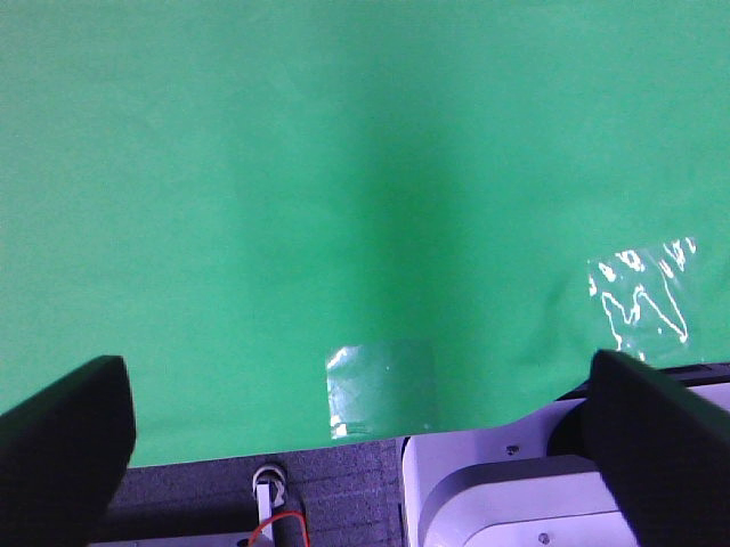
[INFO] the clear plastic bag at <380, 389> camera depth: 0.326 m.
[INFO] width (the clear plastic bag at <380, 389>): 0.062 m.
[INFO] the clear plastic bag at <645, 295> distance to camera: 0.323 m.
